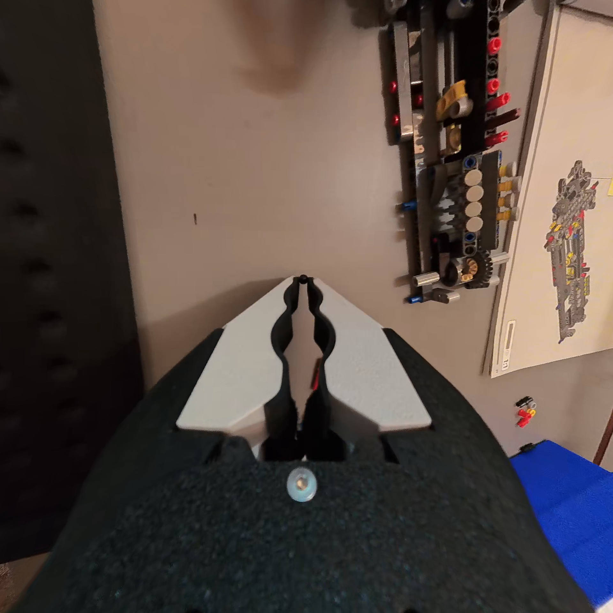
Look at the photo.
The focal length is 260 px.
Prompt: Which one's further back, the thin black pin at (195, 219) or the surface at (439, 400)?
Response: the thin black pin at (195, 219)

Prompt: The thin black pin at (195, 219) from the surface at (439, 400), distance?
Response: approx. 0.136 m

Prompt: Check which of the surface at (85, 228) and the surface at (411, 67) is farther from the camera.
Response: the surface at (411, 67)

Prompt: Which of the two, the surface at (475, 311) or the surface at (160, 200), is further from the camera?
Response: the surface at (475, 311)

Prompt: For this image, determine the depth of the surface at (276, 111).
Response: approx. 0.135 m

